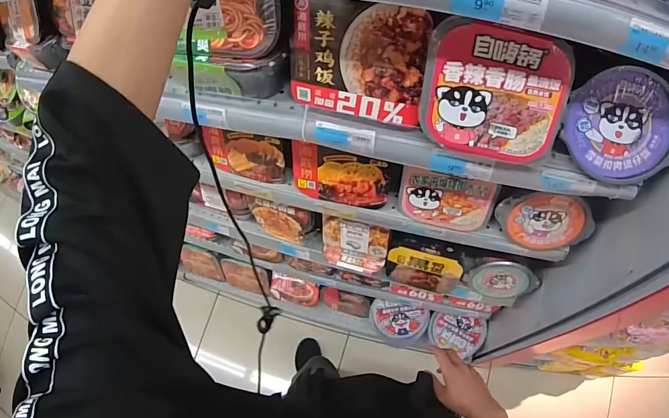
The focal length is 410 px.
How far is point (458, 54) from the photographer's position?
38.5 cm

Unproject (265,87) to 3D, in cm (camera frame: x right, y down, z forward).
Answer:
(-9.7, -16.7, 54.6)

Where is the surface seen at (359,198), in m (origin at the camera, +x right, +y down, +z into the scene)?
(0.043, -0.019, 0.729)

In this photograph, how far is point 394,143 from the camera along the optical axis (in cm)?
50.9

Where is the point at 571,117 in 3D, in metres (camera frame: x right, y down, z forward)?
(0.272, -0.098, 0.406)

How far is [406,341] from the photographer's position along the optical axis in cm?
131.7

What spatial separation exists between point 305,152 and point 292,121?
15.7 centimetres

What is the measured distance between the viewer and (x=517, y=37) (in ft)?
1.147

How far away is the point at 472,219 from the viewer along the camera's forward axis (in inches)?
26.23

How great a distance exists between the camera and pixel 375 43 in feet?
1.406

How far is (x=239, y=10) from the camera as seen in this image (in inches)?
16.64

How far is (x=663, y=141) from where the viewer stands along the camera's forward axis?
363 millimetres

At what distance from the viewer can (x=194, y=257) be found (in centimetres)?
155.1
